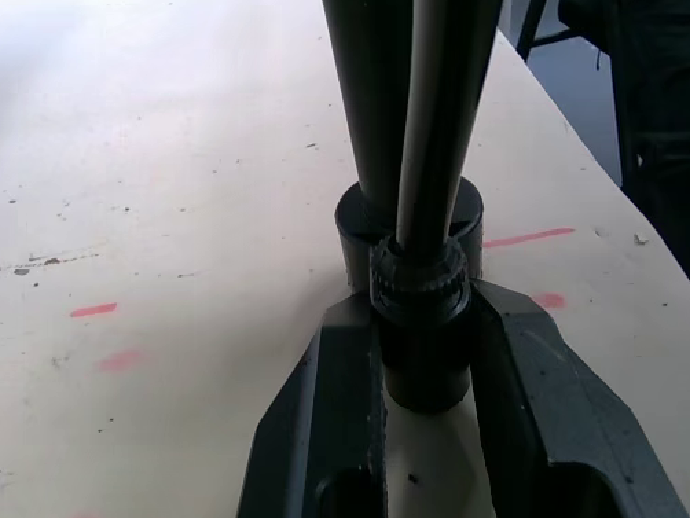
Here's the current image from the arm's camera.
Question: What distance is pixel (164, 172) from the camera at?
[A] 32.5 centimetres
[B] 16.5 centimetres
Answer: [B] 16.5 centimetres

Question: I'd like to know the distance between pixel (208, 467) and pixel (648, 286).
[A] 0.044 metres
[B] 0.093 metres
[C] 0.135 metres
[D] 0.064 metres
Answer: [B] 0.093 metres

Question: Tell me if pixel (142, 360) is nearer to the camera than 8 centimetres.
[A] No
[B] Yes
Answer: [A] No

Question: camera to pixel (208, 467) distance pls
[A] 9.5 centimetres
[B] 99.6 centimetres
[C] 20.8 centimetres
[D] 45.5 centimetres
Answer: [A] 9.5 centimetres

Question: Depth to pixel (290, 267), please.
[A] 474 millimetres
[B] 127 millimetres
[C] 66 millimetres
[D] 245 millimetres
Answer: [B] 127 millimetres

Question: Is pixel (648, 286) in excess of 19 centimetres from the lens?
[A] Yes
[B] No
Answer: [B] No

